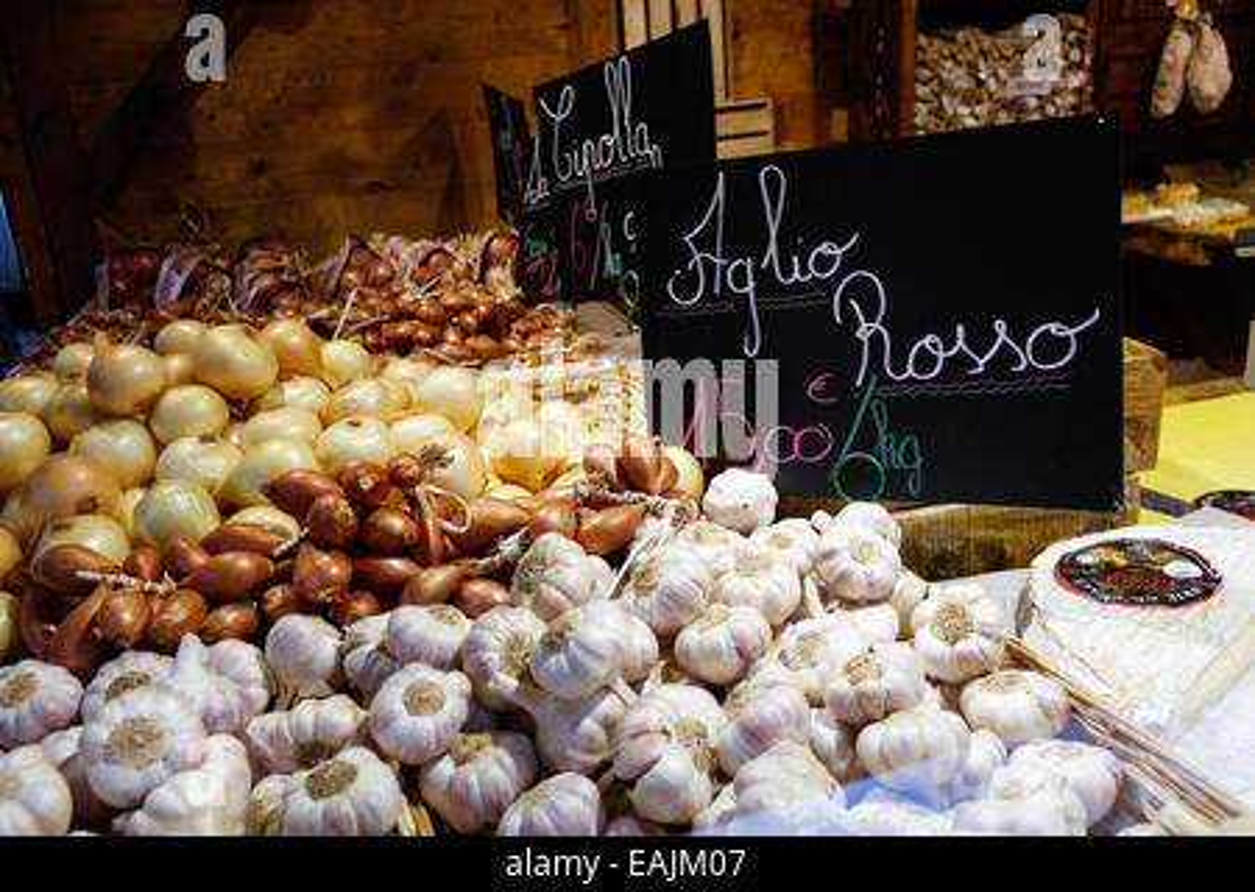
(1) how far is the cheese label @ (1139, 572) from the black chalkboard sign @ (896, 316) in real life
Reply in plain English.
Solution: A straight line from the black chalkboard sign @ (896, 316) to the cheese label @ (1139, 572) would be 222 mm long.
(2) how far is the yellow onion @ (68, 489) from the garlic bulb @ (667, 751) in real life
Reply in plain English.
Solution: A straight line from the garlic bulb @ (667, 751) to the yellow onion @ (68, 489) would be 434 mm long.
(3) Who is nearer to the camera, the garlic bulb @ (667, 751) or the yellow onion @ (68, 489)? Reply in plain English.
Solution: Comparing how far the garlic bulb @ (667, 751) and the yellow onion @ (68, 489) are from the camera, the nearer is the garlic bulb.
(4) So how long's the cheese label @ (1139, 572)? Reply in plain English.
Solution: Tip to tip, the cheese label @ (1139, 572) measures about 103 mm.
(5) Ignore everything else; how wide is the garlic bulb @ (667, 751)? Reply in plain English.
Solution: The real width of the garlic bulb @ (667, 751) is roughly 61 mm.
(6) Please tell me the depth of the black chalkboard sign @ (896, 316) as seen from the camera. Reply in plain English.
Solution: The black chalkboard sign @ (896, 316) is at a depth of 710 mm.
